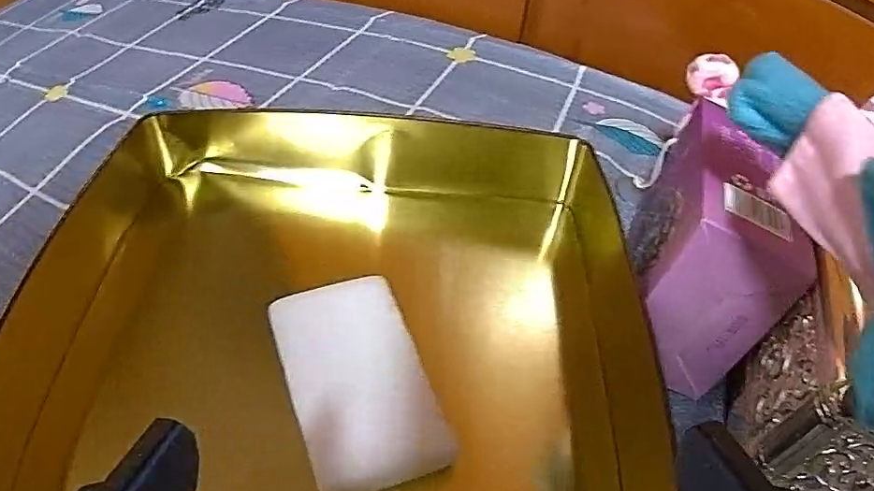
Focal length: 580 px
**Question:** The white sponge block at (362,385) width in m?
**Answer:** ~0.058 metres

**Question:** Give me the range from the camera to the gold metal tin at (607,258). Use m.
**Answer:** ~0.283 metres

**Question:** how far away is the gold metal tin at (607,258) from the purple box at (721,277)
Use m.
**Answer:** ~0.073 metres

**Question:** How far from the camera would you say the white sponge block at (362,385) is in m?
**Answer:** ~0.233 metres

